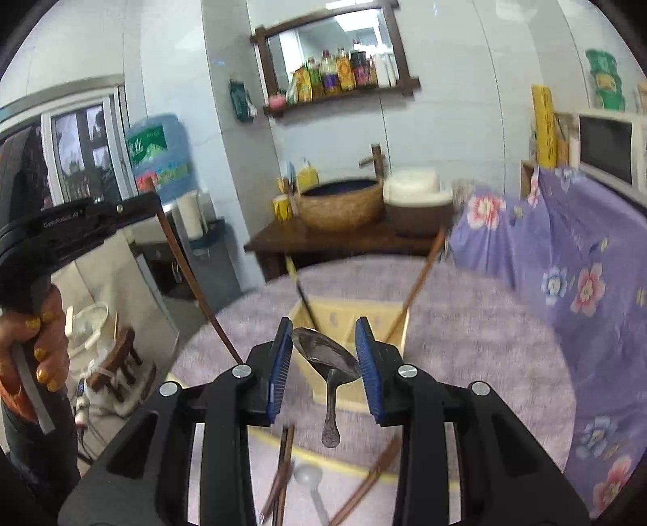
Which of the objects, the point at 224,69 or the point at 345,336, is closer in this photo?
the point at 345,336

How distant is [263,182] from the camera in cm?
115.5

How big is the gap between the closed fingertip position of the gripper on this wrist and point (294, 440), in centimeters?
27.4

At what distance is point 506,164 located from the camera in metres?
0.894

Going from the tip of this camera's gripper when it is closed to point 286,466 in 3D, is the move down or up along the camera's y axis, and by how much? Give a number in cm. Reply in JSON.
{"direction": "down", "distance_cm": 23.8}

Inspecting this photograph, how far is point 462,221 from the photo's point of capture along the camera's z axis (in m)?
0.712

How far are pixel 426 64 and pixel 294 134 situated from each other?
2.494 ft

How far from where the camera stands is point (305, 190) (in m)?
1.056

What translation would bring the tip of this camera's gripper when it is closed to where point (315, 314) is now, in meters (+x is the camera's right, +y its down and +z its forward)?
(-0.012, 0.034, 0.200)

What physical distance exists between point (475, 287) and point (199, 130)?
113.8 cm

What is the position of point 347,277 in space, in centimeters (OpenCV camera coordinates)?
(6.1, 4.2, 63.7)

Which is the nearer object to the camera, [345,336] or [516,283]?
[345,336]

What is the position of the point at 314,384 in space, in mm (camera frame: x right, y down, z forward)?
(-14, 176, 325)

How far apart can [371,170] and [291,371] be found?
3.352 feet

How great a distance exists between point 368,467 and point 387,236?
0.703 m

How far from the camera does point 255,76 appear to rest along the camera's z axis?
3.281ft

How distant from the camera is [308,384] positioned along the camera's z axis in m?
0.376

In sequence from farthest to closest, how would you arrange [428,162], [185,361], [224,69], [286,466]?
[428,162]
[224,69]
[185,361]
[286,466]

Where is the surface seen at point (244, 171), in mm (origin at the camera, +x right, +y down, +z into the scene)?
(-350, -398, 1013)

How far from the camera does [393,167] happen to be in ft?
3.622

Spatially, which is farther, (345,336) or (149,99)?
(149,99)

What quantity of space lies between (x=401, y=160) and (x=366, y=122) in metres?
0.246

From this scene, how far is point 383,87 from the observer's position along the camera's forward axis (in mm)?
855

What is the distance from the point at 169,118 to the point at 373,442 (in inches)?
47.18

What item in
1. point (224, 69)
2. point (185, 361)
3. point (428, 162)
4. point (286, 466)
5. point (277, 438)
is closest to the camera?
point (286, 466)

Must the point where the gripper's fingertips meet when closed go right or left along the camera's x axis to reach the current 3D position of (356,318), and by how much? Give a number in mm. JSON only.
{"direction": "right", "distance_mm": 40}

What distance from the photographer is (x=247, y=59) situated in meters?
0.913
